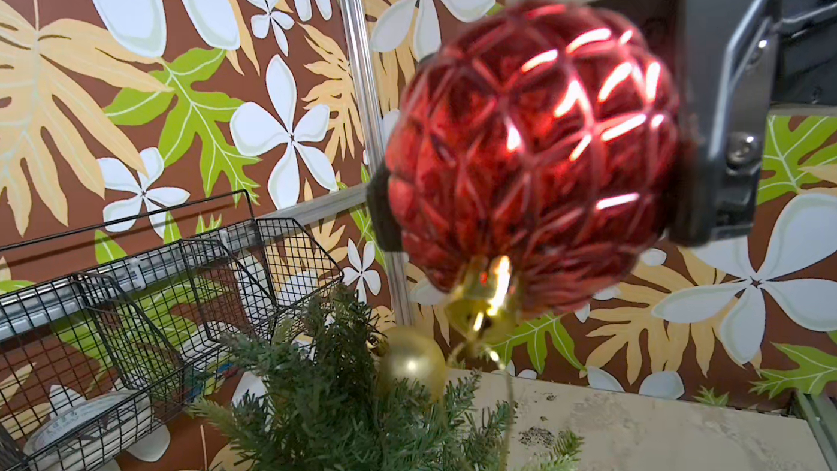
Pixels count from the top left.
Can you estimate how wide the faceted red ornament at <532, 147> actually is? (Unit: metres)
0.046 metres
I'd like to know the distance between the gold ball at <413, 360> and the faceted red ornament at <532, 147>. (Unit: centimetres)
20.4 centimetres
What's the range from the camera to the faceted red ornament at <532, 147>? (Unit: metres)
0.058 metres
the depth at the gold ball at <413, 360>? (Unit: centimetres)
25.3 centimetres
